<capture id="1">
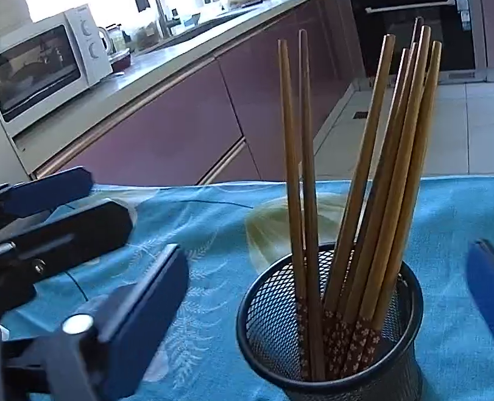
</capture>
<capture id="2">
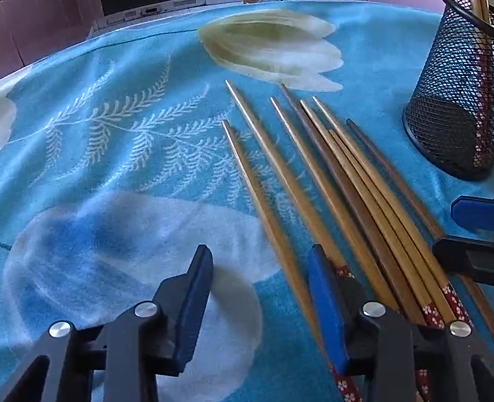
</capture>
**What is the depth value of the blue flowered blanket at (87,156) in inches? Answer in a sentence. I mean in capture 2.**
The estimated depth of the blue flowered blanket at (87,156) from the camera is 6.4in.

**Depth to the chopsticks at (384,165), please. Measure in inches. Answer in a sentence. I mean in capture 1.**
The distance from the camera to the chopsticks at (384,165) is 6.6in.

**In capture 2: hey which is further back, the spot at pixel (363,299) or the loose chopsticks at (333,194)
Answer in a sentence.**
Seen from the camera, of the spot at pixel (363,299) and the loose chopsticks at (333,194) the further one is the loose chopsticks at (333,194).

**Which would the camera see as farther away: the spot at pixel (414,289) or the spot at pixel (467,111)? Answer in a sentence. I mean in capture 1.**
Comparing how far the spot at pixel (414,289) and the spot at pixel (467,111) are from the camera, the farther is the spot at pixel (467,111).

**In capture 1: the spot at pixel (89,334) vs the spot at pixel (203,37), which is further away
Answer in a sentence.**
Of the spot at pixel (89,334) and the spot at pixel (203,37), the camera is farther from the spot at pixel (203,37).

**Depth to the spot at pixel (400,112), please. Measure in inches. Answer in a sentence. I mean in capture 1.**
Measured from the camera, the spot at pixel (400,112) is 6.2in away.

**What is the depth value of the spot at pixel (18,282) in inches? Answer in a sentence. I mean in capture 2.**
Measured from the camera, the spot at pixel (18,282) is 4.7in away.

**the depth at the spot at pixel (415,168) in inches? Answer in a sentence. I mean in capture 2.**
The spot at pixel (415,168) lies at roughly 6.4in from the camera.

